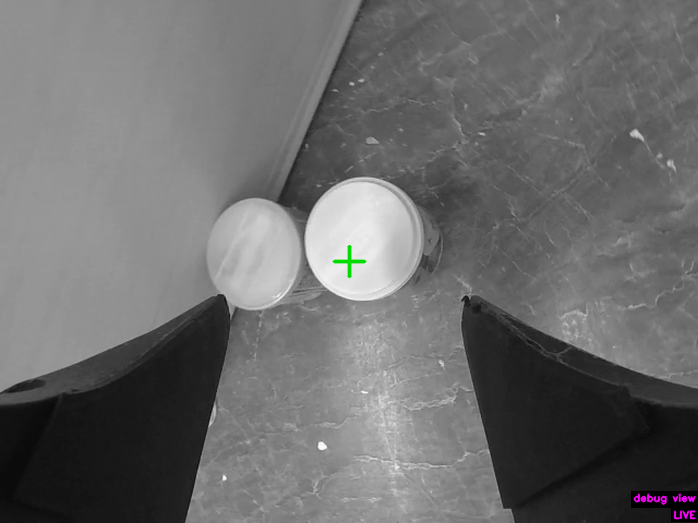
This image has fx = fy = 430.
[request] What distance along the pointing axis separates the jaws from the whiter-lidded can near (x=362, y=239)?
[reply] About 7.0 cm.
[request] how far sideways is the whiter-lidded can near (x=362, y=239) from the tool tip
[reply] It comes to 0.9 cm to the right.
